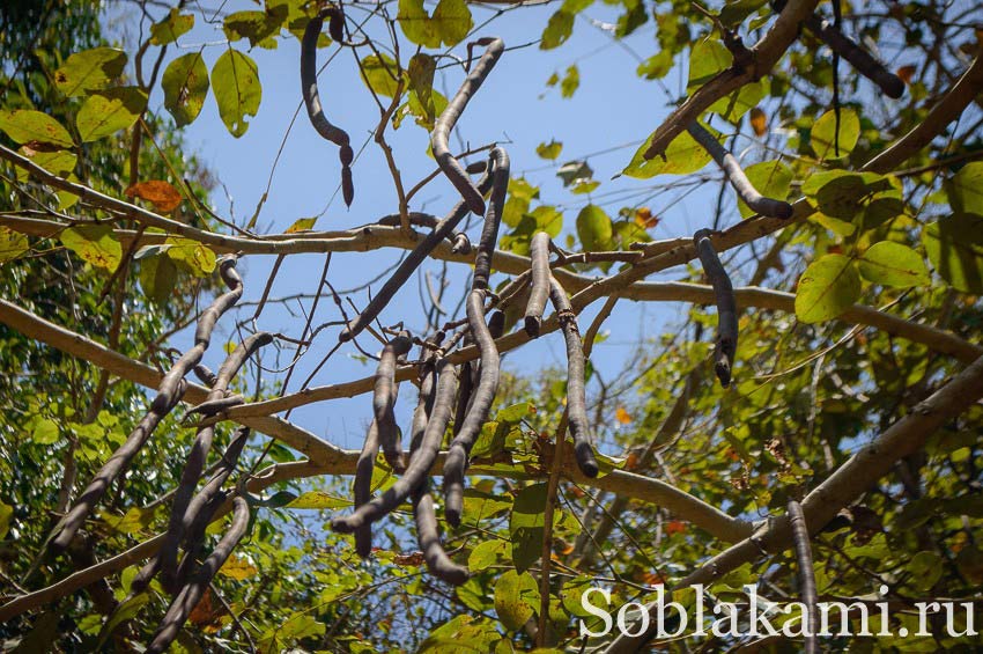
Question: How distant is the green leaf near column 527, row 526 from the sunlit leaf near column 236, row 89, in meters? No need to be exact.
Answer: 0.6 metres

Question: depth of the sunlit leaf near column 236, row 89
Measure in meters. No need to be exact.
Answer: 1.4 metres

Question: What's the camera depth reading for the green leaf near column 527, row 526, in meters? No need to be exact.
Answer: 1.3 metres

